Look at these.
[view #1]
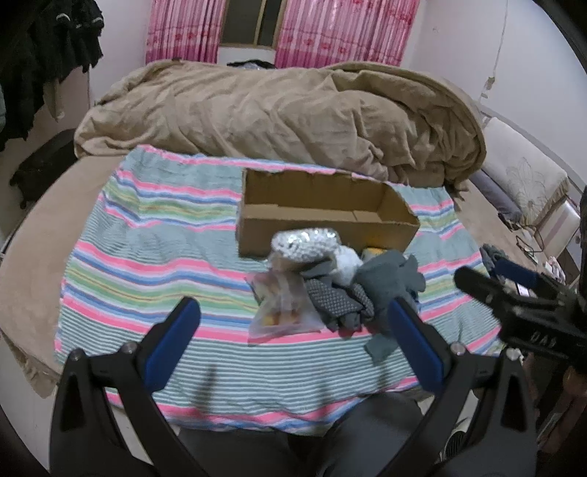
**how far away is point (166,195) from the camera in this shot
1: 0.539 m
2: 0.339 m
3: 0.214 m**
2

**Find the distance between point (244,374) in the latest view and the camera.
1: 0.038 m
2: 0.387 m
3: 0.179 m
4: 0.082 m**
3

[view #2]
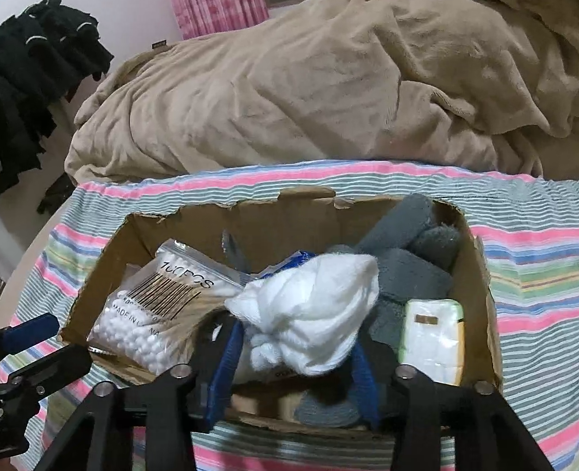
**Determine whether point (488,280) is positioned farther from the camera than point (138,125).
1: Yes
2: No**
2

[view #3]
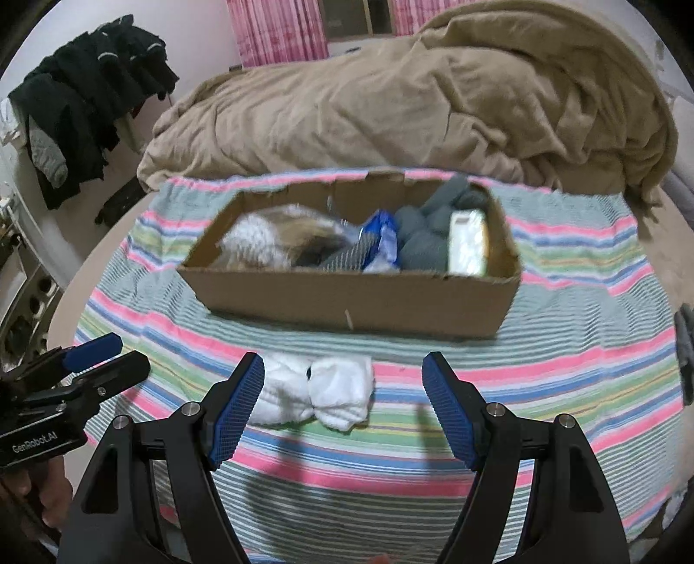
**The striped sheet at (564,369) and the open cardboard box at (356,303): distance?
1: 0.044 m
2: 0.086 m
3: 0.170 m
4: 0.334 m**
3

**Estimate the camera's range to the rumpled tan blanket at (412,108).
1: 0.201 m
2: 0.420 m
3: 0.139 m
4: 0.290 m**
4

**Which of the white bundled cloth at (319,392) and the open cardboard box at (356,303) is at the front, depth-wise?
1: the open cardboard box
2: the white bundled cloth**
2

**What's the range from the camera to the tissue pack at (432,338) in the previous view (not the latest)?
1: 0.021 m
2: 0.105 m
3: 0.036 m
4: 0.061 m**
2

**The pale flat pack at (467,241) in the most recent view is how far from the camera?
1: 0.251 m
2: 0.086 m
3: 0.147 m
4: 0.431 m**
3

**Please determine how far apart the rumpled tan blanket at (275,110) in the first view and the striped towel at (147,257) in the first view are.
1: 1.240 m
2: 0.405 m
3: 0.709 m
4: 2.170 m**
2

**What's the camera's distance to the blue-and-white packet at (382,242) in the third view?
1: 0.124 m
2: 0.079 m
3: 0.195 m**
3

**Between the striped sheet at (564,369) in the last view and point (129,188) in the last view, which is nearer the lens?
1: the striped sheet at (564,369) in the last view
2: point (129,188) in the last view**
1

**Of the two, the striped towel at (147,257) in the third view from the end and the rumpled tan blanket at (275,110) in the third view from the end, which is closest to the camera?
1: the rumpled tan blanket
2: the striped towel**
2

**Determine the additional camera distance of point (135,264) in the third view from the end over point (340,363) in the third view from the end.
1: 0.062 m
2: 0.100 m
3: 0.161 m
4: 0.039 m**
4

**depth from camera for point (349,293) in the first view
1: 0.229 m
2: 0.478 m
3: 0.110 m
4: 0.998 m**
1

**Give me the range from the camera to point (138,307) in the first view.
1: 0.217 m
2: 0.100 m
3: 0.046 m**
1

